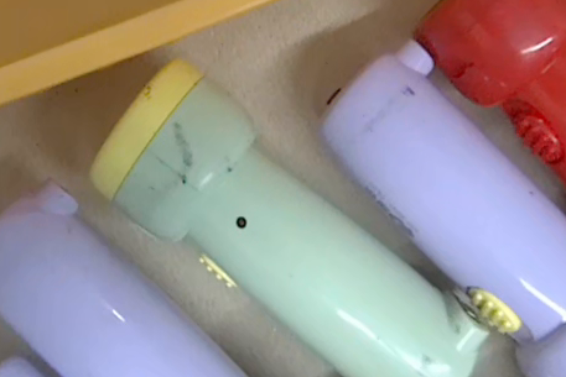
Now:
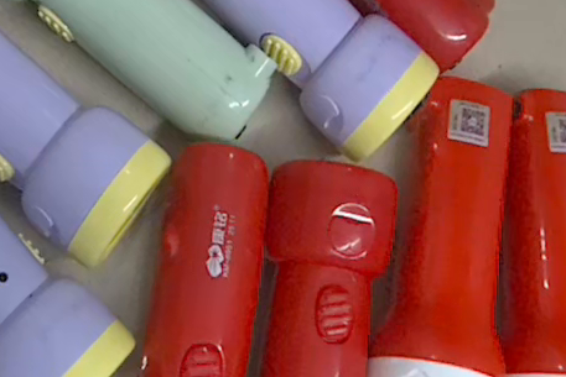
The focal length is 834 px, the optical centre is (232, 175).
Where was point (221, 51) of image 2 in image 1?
[418, 323]
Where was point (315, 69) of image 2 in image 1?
[539, 339]
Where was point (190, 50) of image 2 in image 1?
[380, 325]
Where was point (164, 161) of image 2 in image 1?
out of view
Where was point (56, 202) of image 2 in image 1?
out of view
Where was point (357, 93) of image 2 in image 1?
out of view
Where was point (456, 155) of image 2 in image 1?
out of view
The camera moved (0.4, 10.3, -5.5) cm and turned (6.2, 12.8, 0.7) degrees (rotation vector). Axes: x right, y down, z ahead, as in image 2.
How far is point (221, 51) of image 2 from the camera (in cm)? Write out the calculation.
Match in image 1: (418, 323)
Lens distortion: small, but non-square pixels can throw off triangulation
Depth ≈ 28.7 cm
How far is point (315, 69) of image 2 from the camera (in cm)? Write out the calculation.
Match in image 1: (539, 339)
Lens distortion: small, but non-square pixels can throw off triangulation
Depth ≈ 29.7 cm
